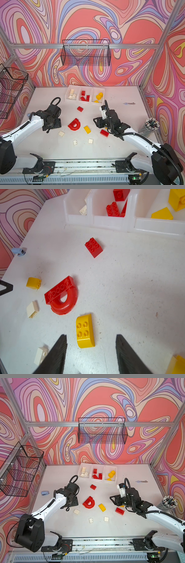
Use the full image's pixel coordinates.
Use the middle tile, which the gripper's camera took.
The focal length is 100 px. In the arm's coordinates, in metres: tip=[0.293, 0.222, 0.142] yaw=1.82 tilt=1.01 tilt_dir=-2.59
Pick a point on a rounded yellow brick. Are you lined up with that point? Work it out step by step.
Rounded yellow brick: pixel (85, 330)
Going straight down, the gripper lands at: (120, 339)
Gap right in the picture ≈ -0.067 m
Gap up in the picture ≈ 0.015 m
Picture right, in the arm's axes = (cos(yaw), sin(yaw)) = (cos(1.82), sin(1.82)) = (-0.247, 0.969)
Picture up, in the arm's axes = (-sin(yaw), cos(yaw)) = (-0.969, -0.247)
Move = gap right × picture right + gap up × picture up = -0.067 × (-0.247, 0.969) + 0.015 × (-0.969, -0.247) = (0.002, -0.069) m
Target = tip + move = (0.293, 0.222) + (0.002, -0.069) = (0.295, 0.153) m
Length of the move = √(0.002² + (-0.069)²) = 0.069 m
Lined up (within 0.02 m)? 0.069 ≥ 0.02, so no
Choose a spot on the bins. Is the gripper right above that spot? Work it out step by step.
Bins: pixel (109, 221)
Going straight down, the gripper lands at: (120, 339)
Gap right in the picture ≈ 0.014 m, after correcting for the viewing angle (in raw pixels, the point is left of the landing spot)
Gap up in the picture ≈ 0.253 m
Picture right, in the arm's axes = (cos(yaw), sin(yaw)) = (cos(1.82), sin(1.82)) = (-0.247, 0.969)
Picture up, in the arm's axes = (-sin(yaw), cos(yaw)) = (-0.969, -0.247)
Move = gap right × picture right + gap up × picture up = 0.014 × (-0.247, 0.969) + 0.253 × (-0.969, -0.247) = (-0.249, -0.049) m
Target = tip + move = (0.293, 0.222) + (-0.249, -0.049) = (0.044, 0.173) m
Length of the move = √((-0.249)² + (-0.049)²) = 0.254 m
Lined up (within 0.02 m)? 0.254 ≥ 0.02, so no
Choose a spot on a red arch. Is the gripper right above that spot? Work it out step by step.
Red arch: pixel (62, 298)
Going straight down, the gripper lands at: (120, 339)
Gap right in the picture ≈ -0.157 m
Gap up in the picture ≈ 0.102 m
Picture right, in the arm's axes = (cos(yaw), sin(yaw)) = (cos(1.82), sin(1.82)) = (-0.247, 0.969)
Picture up, in the arm's axes = (-sin(yaw), cos(yaw)) = (-0.969, -0.247)
Move = gap right × picture right + gap up × picture up = -0.157 × (-0.247, 0.969) + 0.102 × (-0.969, -0.247) = (-0.060, -0.177) m
Target = tip + move = (0.293, 0.222) + (-0.060, -0.177) = (0.233, 0.045) m
Length of the move = √((-0.060)² + (-0.177)²) = 0.187 m
Lined up (within 0.02 m)? 0.187 ≥ 0.02, so no
